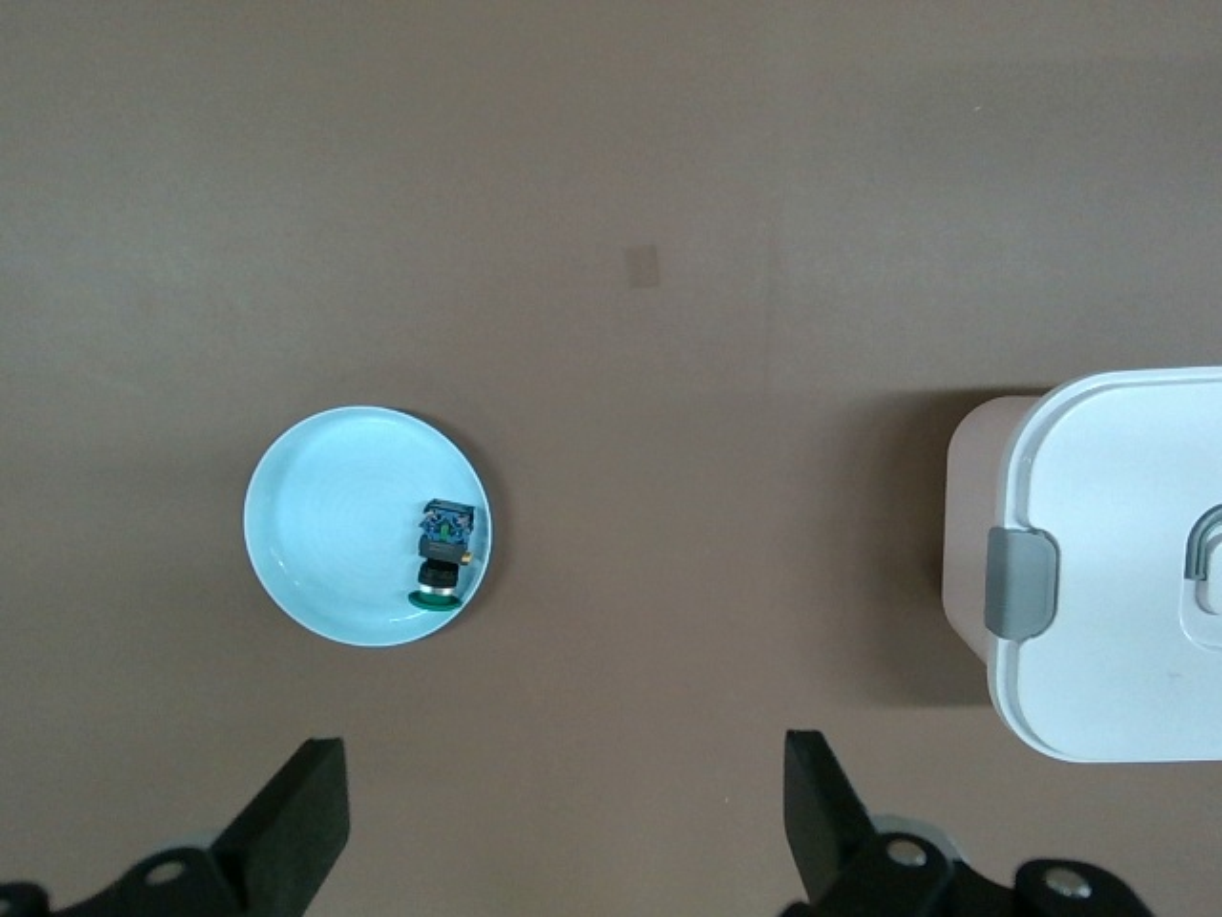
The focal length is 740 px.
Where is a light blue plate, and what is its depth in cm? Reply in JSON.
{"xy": [340, 488], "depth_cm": 56.4}
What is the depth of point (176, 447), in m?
0.56
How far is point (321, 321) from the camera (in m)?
0.55
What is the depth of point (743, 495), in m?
0.57
